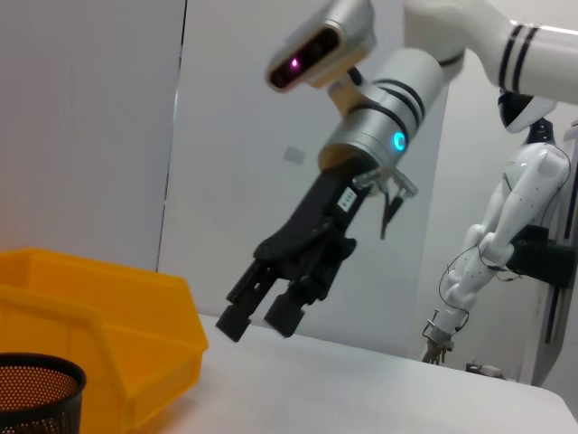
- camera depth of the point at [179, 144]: 85.3 cm.
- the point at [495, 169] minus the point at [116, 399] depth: 189.2 cm.
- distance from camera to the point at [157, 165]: 82.7 cm.
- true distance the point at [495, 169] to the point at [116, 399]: 217.1 cm.
